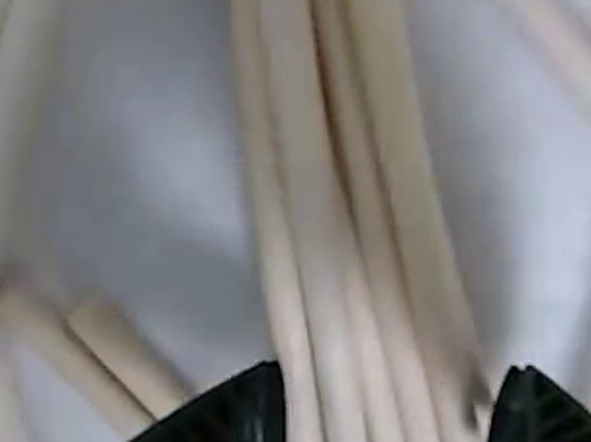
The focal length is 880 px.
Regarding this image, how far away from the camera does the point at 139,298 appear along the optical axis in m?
0.130

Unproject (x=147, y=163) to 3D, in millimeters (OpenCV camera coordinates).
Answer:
(-20, -8, 120)

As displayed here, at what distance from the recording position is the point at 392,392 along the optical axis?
0.132 m

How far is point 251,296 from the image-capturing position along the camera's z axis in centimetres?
12.8

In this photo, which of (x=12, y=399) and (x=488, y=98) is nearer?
(x=488, y=98)

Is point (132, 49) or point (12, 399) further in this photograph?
point (12, 399)

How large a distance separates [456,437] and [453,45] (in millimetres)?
61

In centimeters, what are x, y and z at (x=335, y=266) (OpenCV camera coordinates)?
(0.6, 0.6, 12.3)

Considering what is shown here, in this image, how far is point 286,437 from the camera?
0.422 feet

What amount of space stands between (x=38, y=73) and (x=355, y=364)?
5.9 cm

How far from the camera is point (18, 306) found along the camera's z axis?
0.430 ft

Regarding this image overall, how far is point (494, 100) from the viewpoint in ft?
0.369

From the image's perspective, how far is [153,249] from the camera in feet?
0.414

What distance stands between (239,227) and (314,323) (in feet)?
0.058

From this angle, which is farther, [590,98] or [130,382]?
[130,382]

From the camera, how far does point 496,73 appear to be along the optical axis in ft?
0.364

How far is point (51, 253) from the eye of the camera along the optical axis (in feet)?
0.417

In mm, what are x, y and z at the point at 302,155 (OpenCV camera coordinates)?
(1, -8, 115)

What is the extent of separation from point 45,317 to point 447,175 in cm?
6.2

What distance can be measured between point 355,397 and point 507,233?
34mm

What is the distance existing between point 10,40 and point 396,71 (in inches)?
1.86
